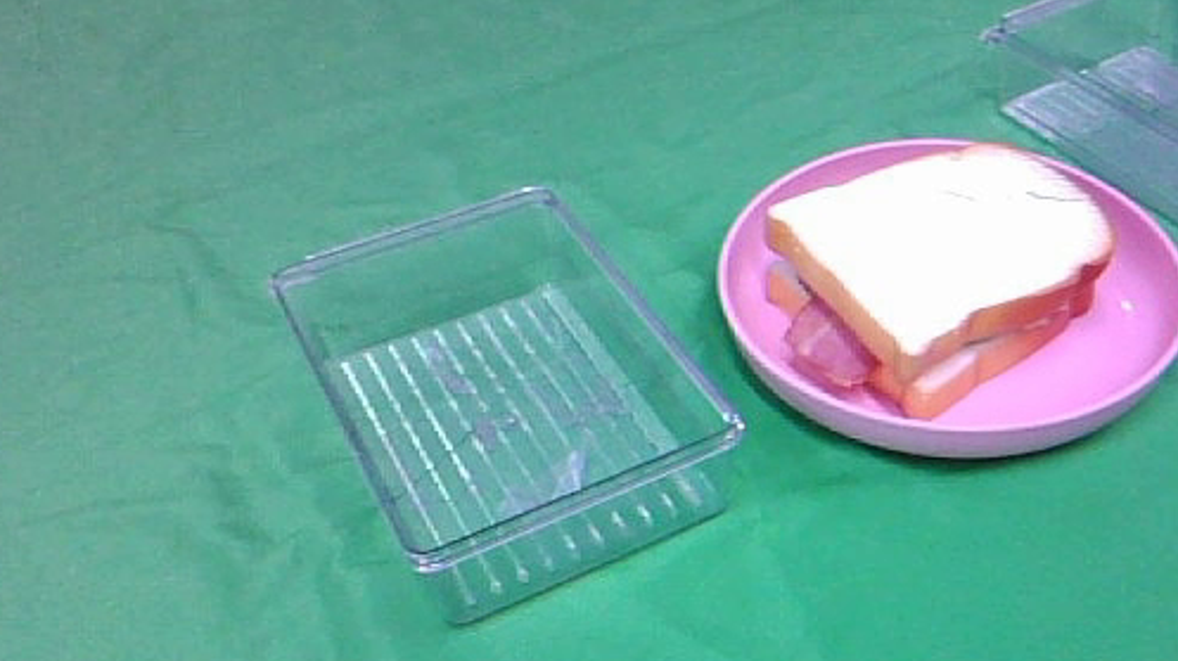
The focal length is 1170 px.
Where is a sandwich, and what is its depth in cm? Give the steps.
Pixel: (923, 273)
Edges: (788, 330), (1109, 228)
Size in pixels = sqrt((1109 - 788)^2 + (330 - 228)^2) = 337 px
Actual size: about 15.1 cm
Depth = focal length * actual size / size in pixels = 1170 * 15.1 / 337 = 52.4 cm
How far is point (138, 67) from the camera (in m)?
0.730
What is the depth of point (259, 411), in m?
0.521
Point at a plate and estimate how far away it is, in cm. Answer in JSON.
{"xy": [1077, 384], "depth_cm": 51.7}
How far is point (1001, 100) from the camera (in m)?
0.675
